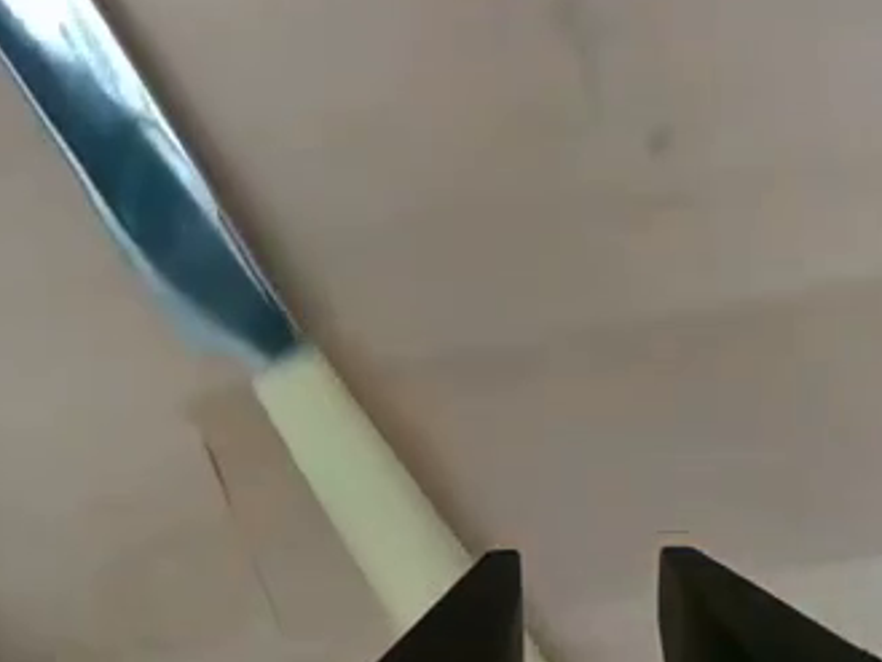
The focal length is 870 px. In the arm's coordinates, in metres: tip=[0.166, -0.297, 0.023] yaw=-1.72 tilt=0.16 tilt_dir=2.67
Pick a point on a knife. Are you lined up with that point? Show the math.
Knife: at (218, 282)
Spot straight below the gripper: (578, 448)
Error right in the picture ≈ -0.056 m
Error up in the picture ≈ 0.025 m
Picture right, in the arm's axes = (cos(yaw), sin(yaw)) = (cos(-1.72), sin(-1.72)) = (-0.149, -0.989)
Picture up, in the arm's axes = (-sin(yaw), cos(yaw)) = (0.989, -0.149)
Move = error right × picture right + error up × picture up = -0.056 × (-0.149, -0.989) + 0.025 × (0.989, -0.149) = (0.033, 0.052) m
New position = tip + move = (0.166, -0.297) + (0.033, 0.052) = (0.199, -0.245) m
Length of the move = √(0.033² + 0.052²) = 0.062 m
Lined up (within 0.02 m)? 0.062 ≥ 0.02, so no
